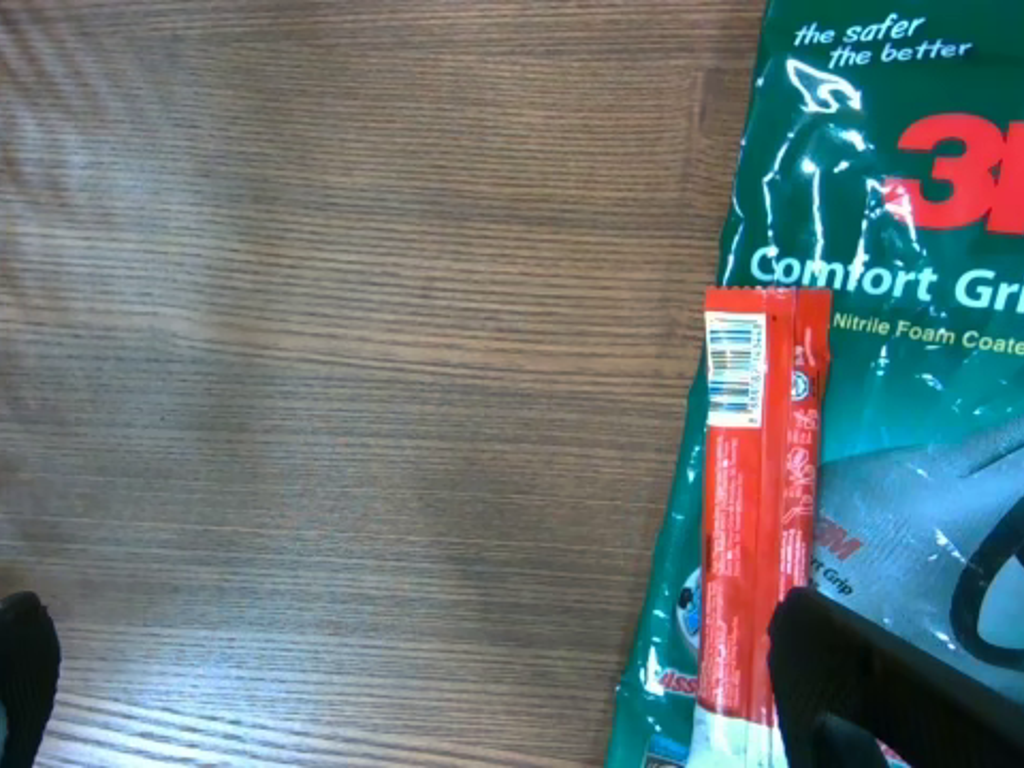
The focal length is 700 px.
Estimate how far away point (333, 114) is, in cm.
21.9
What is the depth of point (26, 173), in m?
0.229
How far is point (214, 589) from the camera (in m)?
0.231
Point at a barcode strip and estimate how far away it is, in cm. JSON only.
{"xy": [737, 331], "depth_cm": 19.3}
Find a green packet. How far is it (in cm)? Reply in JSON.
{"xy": [916, 182], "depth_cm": 18.1}
